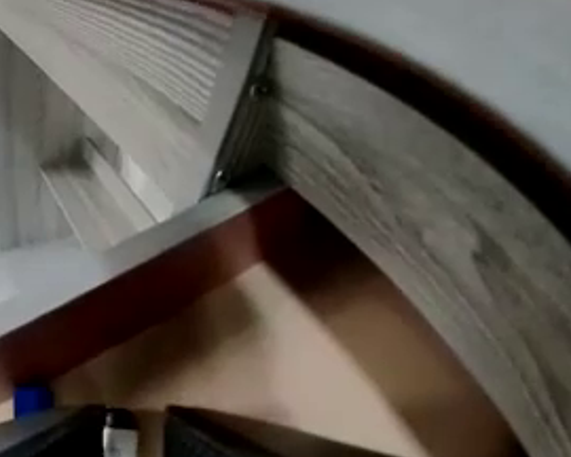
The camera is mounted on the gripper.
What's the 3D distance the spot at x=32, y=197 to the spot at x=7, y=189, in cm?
7.5 cm
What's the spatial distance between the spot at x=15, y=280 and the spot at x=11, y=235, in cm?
13.1 cm
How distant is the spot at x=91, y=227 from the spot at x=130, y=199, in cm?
10.1 cm
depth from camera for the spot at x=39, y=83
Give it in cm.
48.4 cm
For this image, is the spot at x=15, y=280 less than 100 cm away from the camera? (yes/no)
Yes
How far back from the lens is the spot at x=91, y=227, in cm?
54.9 cm
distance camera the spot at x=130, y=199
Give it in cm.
60.5 cm
